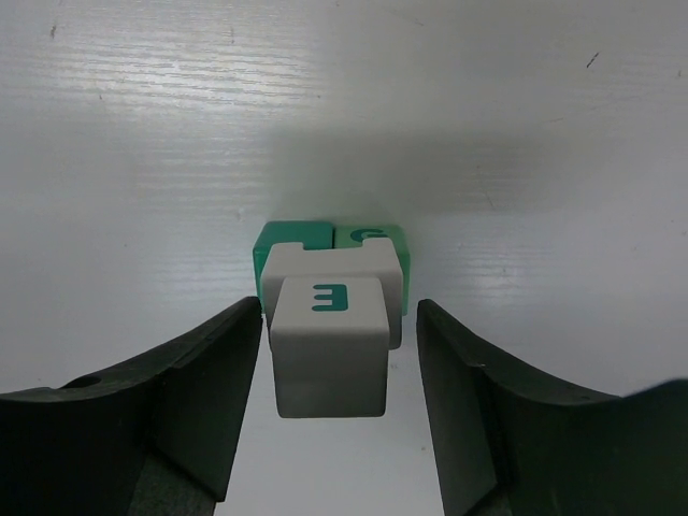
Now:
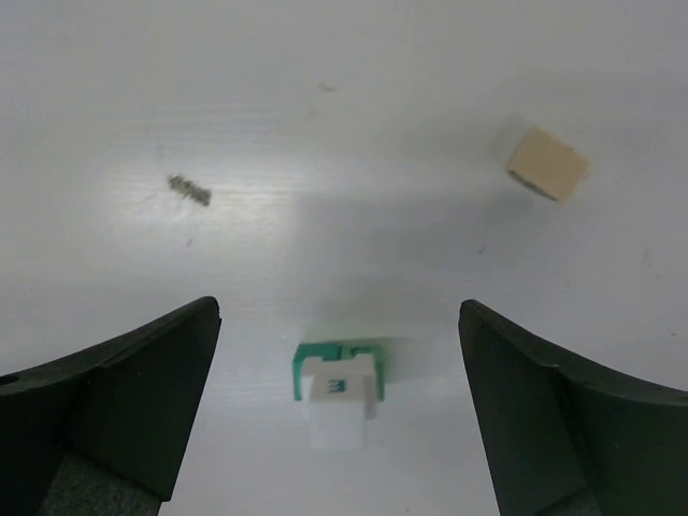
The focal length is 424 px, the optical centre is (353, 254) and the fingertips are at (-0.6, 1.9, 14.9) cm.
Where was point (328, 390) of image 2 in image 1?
[313, 306]
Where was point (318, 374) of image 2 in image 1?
[294, 273]
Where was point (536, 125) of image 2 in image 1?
out of view
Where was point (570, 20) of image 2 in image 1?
out of view
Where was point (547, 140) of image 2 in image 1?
out of view
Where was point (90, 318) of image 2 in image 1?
out of view
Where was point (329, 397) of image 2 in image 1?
[315, 318]
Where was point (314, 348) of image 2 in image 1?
[288, 229]
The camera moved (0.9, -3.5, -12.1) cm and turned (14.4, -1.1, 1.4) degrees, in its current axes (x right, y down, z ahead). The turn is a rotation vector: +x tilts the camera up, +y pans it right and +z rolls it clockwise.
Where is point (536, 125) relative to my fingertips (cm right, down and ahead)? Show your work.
Same point in image 1: out of view, so can't triangulate
Depth ≈ 28.0 cm
Right of the camera ≈ 12.2 cm
Down from the camera ≈ -8.7 cm
From the fingertips = (right, down, depth) - fingertips = (12.2, -8.7, 28.0) - (-0.6, 1.9, 14.9) = (12.8, -10.6, 13.1) cm
Between the fingers? no
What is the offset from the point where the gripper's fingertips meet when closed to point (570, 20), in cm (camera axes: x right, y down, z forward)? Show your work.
Same point in image 1: out of view, so can't triangulate
Depth ≈ 26.9 cm
Right of the camera ≈ 14.0 cm
Down from the camera ≈ -15.1 cm
From the fingertips = (right, down, depth) - fingertips = (14.0, -15.1, 26.9) - (-0.6, 1.9, 14.9) = (14.6, -17.0, 12.0) cm
Between the fingers? no
